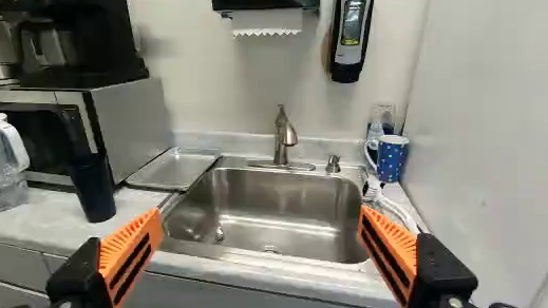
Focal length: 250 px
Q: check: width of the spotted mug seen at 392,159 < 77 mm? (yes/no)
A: no
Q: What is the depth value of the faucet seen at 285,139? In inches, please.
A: ~35.4 in
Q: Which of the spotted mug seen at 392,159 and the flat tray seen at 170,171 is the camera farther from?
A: the flat tray
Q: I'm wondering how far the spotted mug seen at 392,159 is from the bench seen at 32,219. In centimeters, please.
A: ~106.4 cm
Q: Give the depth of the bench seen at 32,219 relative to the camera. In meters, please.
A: ~0.682 m
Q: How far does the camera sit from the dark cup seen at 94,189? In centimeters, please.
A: ~63.1 cm
